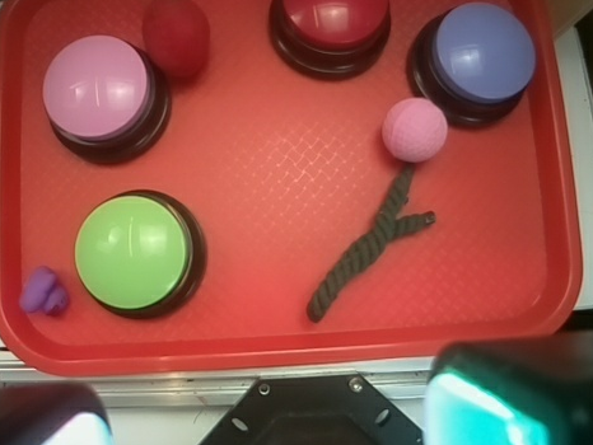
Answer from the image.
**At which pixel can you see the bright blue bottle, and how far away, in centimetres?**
no bright blue bottle in view

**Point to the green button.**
132,252

